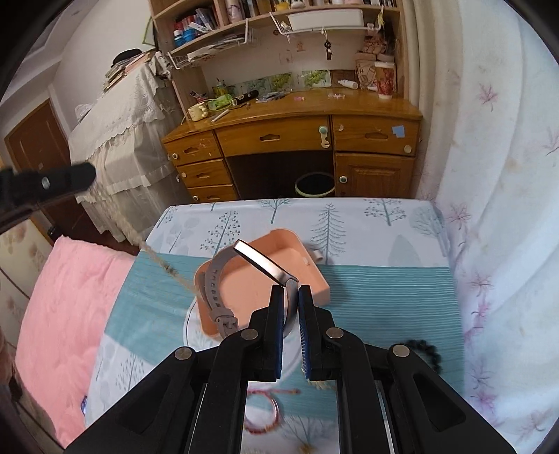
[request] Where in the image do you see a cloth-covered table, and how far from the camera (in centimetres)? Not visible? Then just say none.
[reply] 384,286, 30.6cm
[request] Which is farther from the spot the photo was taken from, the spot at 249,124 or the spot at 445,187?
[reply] The spot at 249,124.
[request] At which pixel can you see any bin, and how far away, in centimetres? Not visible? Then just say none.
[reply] 314,185, 119.0cm
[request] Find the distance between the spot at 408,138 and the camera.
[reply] Approx. 65.1cm.
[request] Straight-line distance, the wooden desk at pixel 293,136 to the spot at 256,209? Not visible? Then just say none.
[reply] Approx. 46.4cm.
